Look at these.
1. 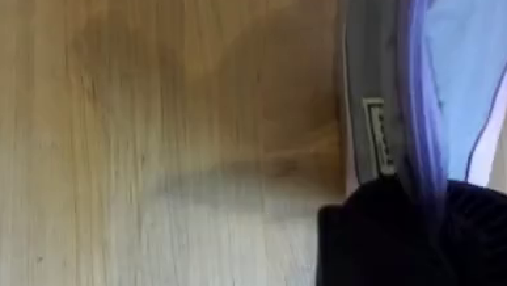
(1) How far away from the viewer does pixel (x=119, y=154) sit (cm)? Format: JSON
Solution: {"estimate_cm": 29.3}
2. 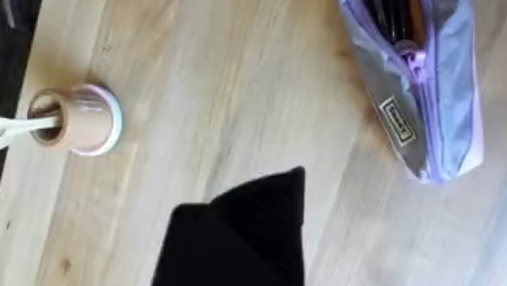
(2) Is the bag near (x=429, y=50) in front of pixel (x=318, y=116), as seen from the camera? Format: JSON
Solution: {"estimate": true}
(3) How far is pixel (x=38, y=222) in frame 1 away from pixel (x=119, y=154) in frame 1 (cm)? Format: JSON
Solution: {"estimate_cm": 6.2}
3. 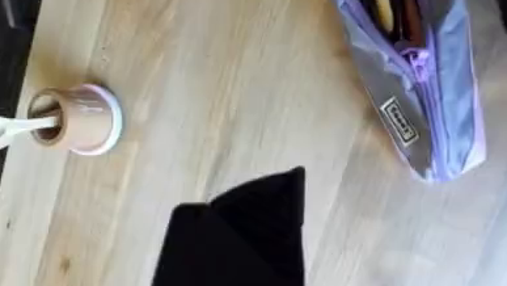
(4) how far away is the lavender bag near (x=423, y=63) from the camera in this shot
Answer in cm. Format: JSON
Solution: {"estimate_cm": 34.0}
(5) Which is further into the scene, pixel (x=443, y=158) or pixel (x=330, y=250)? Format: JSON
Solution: {"estimate": "pixel (x=330, y=250)"}
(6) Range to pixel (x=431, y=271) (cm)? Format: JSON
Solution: {"estimate_cm": 42.4}
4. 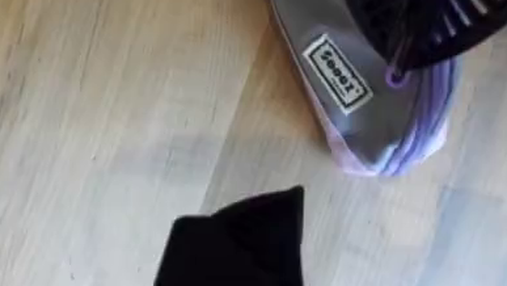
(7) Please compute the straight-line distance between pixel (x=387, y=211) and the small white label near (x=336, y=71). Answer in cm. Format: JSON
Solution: {"estimate_cm": 10.3}
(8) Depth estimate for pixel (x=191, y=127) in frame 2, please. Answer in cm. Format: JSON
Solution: {"estimate_cm": 52.5}
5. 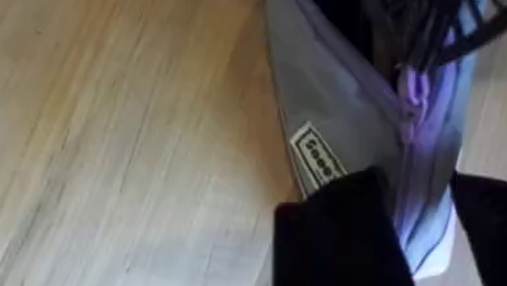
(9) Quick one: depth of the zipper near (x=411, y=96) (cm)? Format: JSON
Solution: {"estimate_cm": 17.2}
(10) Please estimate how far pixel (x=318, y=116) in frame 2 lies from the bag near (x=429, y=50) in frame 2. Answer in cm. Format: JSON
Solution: {"estimate_cm": 14.9}
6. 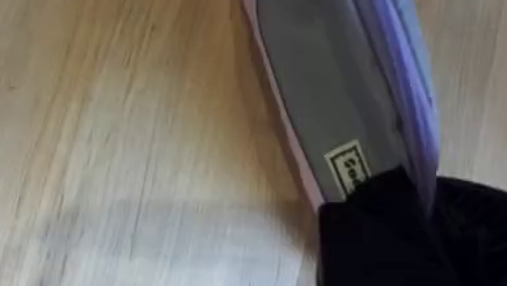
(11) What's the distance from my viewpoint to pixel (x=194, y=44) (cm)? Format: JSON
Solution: {"estimate_cm": 29.4}
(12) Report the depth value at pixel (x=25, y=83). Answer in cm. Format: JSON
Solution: {"estimate_cm": 28.3}
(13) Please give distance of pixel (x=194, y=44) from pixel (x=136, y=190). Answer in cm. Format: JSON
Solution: {"estimate_cm": 9.3}
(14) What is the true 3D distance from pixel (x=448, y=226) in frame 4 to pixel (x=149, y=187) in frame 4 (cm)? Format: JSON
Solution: {"estimate_cm": 18.7}
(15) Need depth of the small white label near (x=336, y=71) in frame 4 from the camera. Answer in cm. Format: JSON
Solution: {"estimate_cm": 24.0}
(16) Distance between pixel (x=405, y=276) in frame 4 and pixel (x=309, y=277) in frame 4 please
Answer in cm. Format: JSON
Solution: {"estimate_cm": 6.0}
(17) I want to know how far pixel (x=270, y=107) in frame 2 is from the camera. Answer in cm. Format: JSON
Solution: {"estimate_cm": 48.9}
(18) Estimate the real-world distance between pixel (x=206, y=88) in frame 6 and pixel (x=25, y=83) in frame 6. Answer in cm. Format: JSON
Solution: {"estimate_cm": 9.9}
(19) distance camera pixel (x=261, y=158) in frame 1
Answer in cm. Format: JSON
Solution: {"estimate_cm": 28.0}
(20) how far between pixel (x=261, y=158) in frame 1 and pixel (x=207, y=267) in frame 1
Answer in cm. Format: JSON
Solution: {"estimate_cm": 7.0}
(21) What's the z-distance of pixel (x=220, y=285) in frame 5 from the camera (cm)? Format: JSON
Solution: {"estimate_cm": 26.6}
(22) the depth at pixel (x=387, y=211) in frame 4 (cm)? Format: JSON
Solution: {"estimate_cm": 29.0}
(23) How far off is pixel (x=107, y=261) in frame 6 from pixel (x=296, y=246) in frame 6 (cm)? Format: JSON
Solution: {"estimate_cm": 10.3}
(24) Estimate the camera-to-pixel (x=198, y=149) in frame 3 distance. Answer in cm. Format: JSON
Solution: {"estimate_cm": 52.2}
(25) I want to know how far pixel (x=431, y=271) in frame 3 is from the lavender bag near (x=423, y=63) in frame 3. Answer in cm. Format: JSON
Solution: {"estimate_cm": 20.1}
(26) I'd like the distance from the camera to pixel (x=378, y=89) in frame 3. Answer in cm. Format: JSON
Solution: {"estimate_cm": 38.3}
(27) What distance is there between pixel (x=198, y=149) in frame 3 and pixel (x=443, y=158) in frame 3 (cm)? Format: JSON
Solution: {"estimate_cm": 26.8}
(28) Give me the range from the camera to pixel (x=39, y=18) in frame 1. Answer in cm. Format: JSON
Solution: {"estimate_cm": 31.1}
